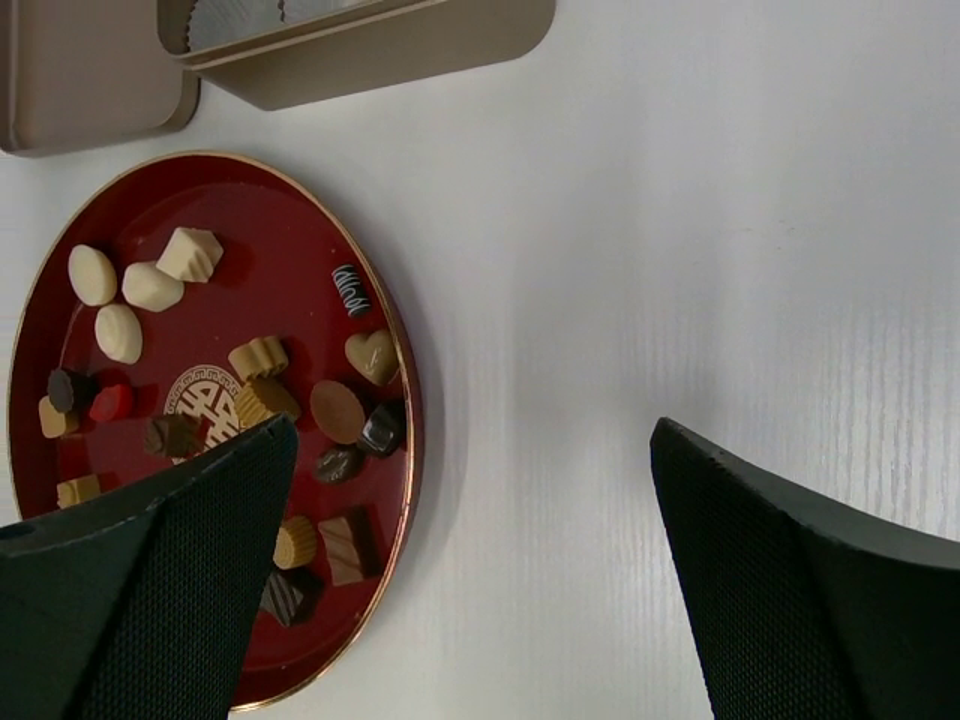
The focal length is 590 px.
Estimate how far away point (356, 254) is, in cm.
27.2
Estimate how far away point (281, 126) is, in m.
0.324
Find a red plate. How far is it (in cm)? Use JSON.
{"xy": [272, 285], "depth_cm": 32.1}
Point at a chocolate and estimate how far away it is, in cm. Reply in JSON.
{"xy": [291, 591], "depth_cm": 29.6}
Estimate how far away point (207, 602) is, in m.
0.102
